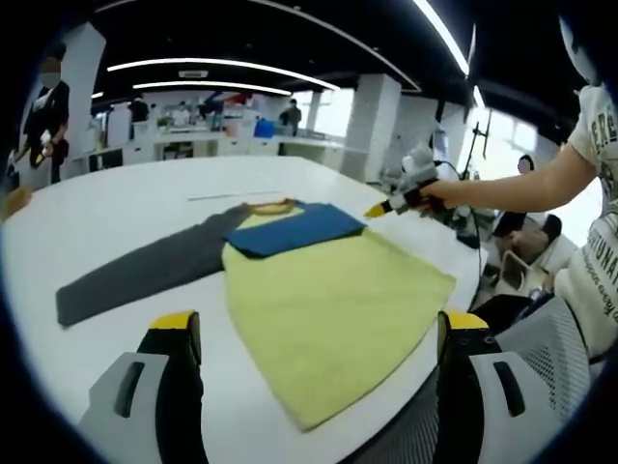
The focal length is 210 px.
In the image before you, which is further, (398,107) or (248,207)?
(398,107)

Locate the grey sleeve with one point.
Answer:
(135, 271)

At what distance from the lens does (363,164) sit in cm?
400.2

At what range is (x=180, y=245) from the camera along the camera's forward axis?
0.937 feet

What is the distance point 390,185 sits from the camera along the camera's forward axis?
3.313 meters

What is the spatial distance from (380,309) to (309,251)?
0.155 m

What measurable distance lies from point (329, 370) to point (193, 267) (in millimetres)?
225

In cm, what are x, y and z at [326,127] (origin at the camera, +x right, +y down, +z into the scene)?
(25.0, -278.9, 527.9)

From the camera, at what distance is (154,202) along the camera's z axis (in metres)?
0.397

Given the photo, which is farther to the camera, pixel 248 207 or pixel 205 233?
pixel 248 207

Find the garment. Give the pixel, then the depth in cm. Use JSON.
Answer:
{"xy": [327, 290], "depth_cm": 27.2}

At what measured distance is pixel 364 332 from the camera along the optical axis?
0.218 meters

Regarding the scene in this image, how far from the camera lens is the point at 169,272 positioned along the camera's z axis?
22.9 centimetres

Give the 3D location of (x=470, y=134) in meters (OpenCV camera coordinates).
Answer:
(3.302, -1.984, 3.183)

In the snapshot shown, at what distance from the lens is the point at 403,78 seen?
136.32 inches

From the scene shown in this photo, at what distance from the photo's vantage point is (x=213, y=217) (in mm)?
386

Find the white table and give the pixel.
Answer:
[116, 208]

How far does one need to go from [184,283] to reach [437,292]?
1.304 feet

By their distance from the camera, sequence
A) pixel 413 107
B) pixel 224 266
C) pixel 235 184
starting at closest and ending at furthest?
pixel 224 266 → pixel 235 184 → pixel 413 107

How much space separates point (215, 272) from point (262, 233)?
0.123 m
